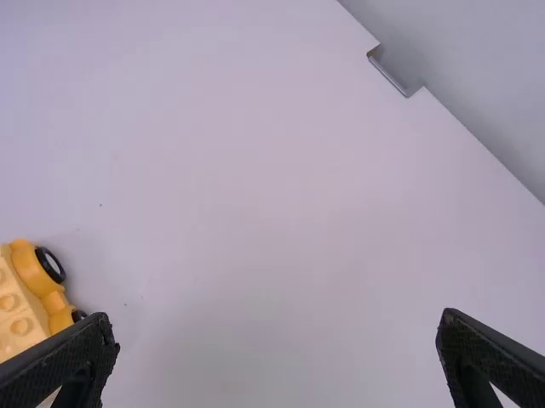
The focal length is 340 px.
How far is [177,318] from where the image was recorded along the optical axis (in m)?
0.23

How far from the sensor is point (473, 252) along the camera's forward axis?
0.30m

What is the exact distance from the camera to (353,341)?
25.1 centimetres

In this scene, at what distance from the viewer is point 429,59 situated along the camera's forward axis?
0.36 meters

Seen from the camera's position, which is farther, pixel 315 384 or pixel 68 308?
pixel 315 384

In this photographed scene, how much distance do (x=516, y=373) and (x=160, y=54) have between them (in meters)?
0.33

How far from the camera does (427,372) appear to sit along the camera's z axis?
25.5 centimetres

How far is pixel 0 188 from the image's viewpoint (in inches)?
9.24

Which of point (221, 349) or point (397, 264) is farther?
point (397, 264)

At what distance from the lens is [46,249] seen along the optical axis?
0.22 m

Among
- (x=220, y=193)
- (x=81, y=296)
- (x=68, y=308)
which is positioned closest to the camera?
(x=68, y=308)

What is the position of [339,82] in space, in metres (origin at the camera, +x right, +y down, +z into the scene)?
(0.065, -0.124, 0.331)

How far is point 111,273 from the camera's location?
0.762ft

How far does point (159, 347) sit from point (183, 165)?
0.14 metres

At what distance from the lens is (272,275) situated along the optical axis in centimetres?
25.5

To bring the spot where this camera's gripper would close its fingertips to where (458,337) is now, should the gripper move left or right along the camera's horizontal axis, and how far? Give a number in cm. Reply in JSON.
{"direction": "right", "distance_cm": 4.6}

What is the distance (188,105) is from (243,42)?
0.299 feet

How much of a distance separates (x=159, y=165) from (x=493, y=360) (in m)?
0.25

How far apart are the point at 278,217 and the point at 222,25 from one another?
0.20 m

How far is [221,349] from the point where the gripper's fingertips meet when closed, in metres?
0.15

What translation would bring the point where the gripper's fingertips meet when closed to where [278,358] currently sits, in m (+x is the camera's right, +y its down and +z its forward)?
(0.003, 0.072, 0.142)

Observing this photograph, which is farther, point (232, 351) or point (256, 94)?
point (256, 94)

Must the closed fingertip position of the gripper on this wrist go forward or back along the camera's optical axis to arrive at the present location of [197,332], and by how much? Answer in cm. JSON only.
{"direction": "forward", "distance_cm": 13.6}

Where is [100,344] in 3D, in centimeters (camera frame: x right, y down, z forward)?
(-4.6, 3.7, 8.8)

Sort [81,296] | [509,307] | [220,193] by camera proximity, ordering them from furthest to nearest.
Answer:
[509,307], [220,193], [81,296]

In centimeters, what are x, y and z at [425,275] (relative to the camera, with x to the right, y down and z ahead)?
(12.8, 5.8, 28.1)

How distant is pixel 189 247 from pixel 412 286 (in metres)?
0.18
